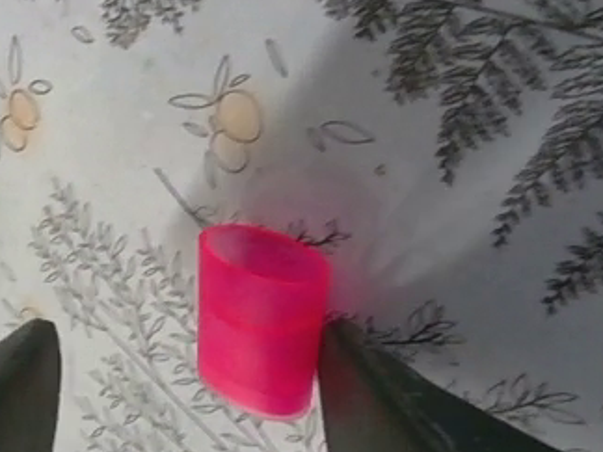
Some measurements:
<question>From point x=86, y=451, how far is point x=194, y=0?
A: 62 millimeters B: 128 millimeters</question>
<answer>B</answer>
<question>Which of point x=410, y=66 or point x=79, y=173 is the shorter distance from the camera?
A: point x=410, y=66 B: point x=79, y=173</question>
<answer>A</answer>
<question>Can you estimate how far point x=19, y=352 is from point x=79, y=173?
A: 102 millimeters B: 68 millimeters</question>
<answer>B</answer>
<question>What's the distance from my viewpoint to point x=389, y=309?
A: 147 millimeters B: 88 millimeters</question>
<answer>A</answer>
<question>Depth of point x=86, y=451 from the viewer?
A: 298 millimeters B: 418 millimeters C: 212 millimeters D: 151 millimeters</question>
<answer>C</answer>
